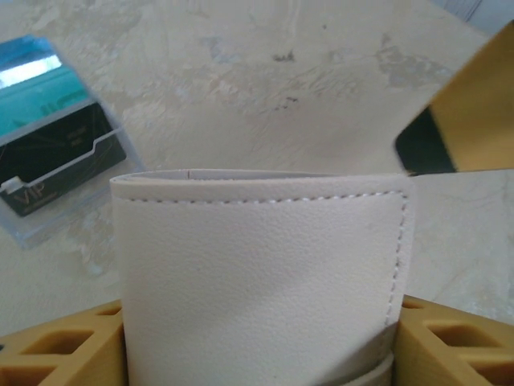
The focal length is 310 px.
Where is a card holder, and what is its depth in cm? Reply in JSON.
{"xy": [257, 273], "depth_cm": 5.4}
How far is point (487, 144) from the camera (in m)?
0.115
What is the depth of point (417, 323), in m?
0.070
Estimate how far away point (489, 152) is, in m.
0.115
